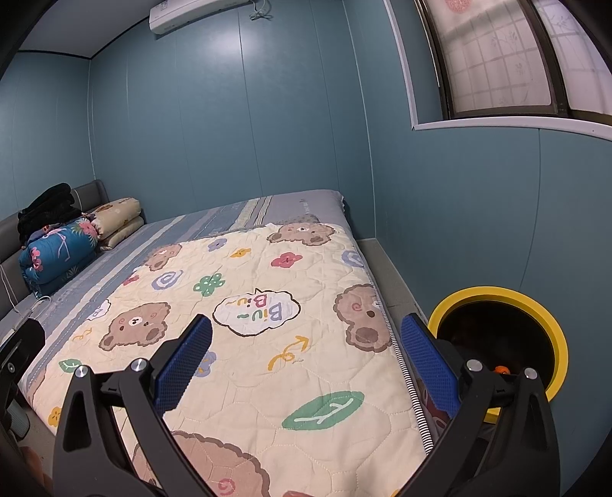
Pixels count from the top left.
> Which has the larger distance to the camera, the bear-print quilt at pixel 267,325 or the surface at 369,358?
The bear-print quilt at pixel 267,325 is deeper.
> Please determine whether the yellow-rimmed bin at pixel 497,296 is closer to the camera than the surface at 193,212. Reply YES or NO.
YES
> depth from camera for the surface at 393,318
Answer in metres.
Approximately 1.076 metres.
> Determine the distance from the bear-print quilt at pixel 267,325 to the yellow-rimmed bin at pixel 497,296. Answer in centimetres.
It comes to 45.1 centimetres.
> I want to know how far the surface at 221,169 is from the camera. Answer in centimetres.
Close to 171.5 centimetres.
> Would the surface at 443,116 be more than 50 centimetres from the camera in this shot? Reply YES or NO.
YES
